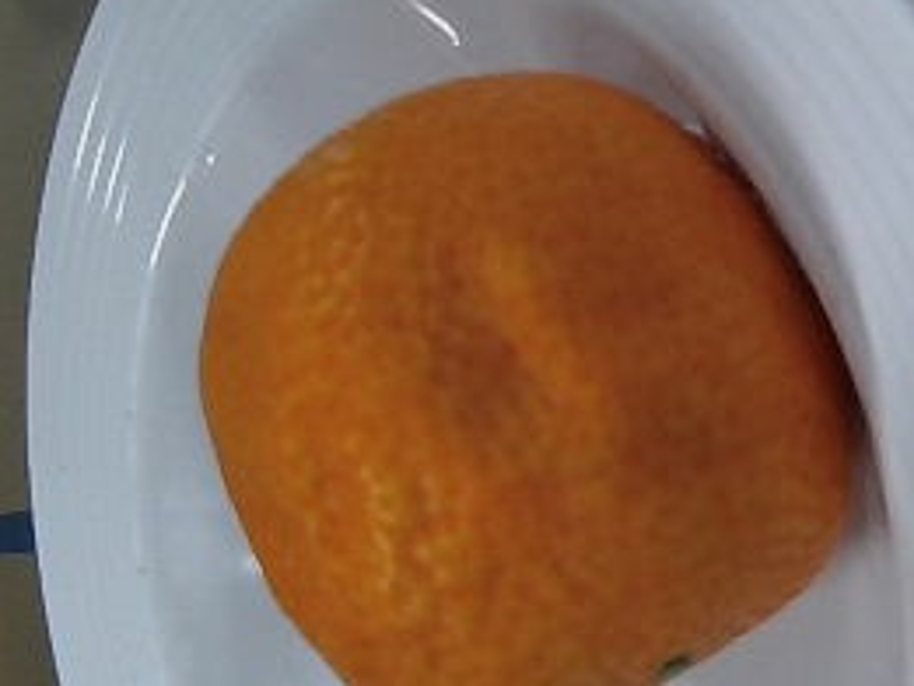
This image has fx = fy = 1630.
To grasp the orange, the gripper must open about 6.6 cm.
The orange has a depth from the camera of 16.1 cm.
